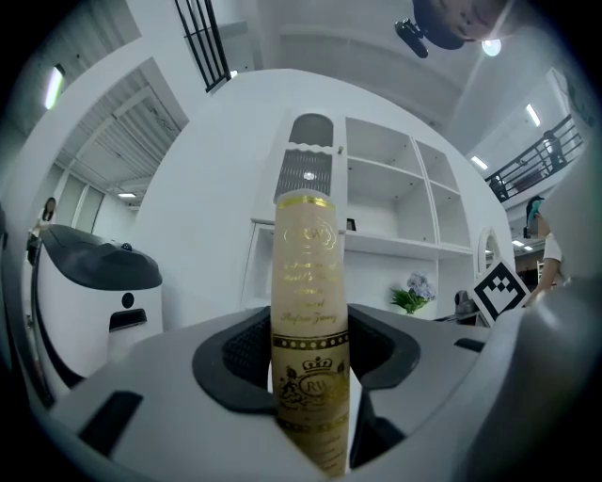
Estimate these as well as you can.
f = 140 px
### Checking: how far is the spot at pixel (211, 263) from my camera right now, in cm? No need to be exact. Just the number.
65

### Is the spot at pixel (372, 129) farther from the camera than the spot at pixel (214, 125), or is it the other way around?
spot at pixel (214, 125)

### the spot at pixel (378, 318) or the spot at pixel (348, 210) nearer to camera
spot at pixel (378, 318)

